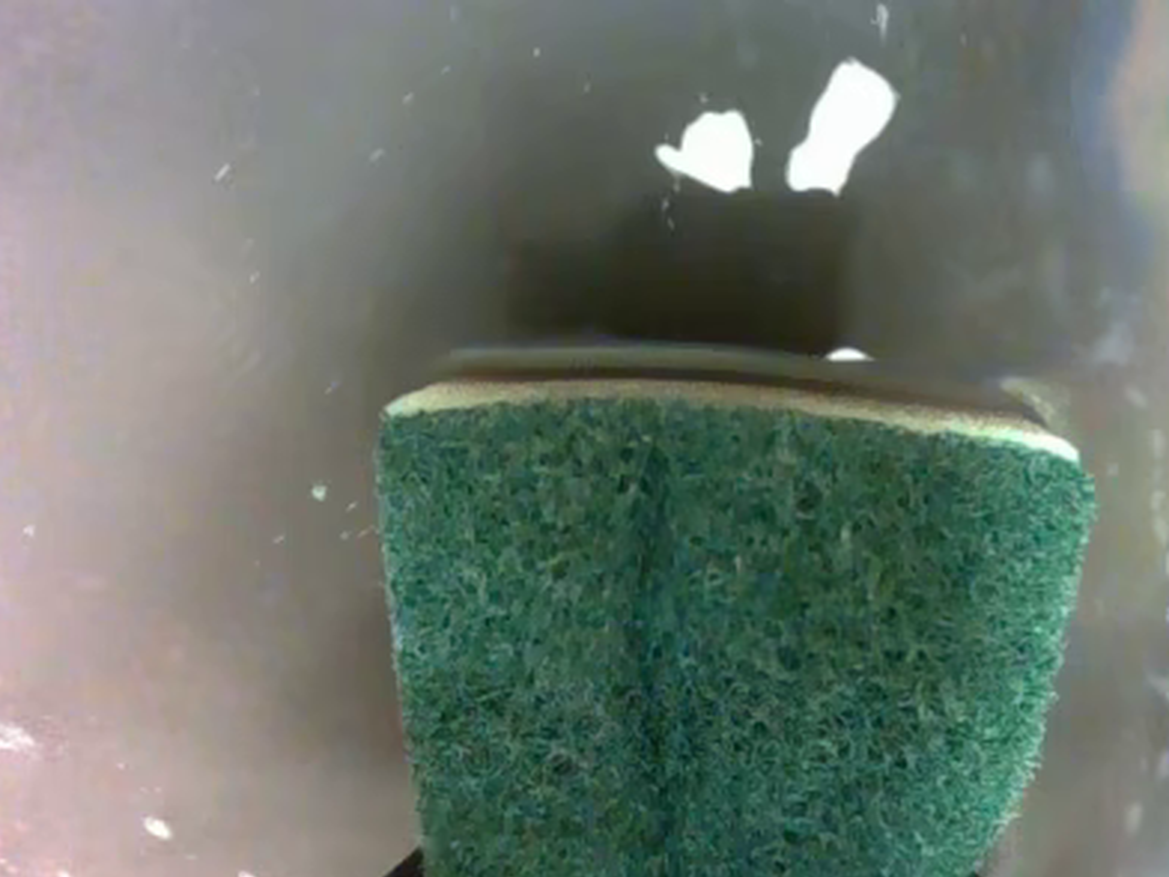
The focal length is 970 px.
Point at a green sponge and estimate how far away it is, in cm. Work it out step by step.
Location: (732, 580)
Edges: (407, 724), (1042, 724)
Size in the image = 1042 − 407 = 635 px
Physical size ≈ 5.1 cm
Depth = focal length × physical size ÷ size in the image = 970 × 5.1 ÷ 635 = 7.8 cm
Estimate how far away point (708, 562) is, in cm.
7.5
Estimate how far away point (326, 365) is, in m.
0.098
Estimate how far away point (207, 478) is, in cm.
10.0
